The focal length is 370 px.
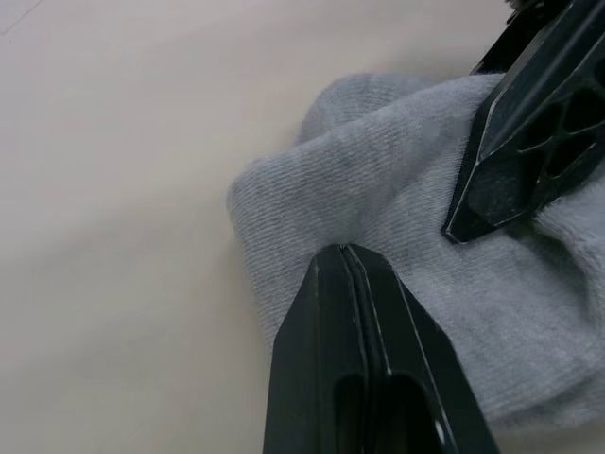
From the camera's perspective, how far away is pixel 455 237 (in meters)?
0.095

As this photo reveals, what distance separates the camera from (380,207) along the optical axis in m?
0.094

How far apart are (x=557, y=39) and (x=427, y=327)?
0.074 meters

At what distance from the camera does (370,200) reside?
0.092 meters

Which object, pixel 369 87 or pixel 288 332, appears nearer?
pixel 288 332

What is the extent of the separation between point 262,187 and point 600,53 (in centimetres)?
8.3

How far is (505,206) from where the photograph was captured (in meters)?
0.094

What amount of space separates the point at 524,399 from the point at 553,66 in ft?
0.240

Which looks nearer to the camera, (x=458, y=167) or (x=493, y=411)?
(x=493, y=411)

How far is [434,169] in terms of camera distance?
3.78 inches

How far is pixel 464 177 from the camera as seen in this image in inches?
3.68

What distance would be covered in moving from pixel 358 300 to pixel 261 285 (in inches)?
1.16

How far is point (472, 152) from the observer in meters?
0.093

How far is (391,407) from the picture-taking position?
0.057m

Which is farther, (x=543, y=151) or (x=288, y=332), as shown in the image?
(x=543, y=151)

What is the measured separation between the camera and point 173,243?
0.121 meters

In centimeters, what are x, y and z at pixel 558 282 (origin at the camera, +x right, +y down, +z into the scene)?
(6.0, 1.3, 8.6)

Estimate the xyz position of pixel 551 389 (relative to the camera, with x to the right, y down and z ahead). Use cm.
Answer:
(4.8, 3.1, 7.0)

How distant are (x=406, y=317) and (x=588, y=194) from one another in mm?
66

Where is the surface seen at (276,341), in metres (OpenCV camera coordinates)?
(-0.005, 0.022, 0.070)

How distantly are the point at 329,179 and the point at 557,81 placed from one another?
57mm
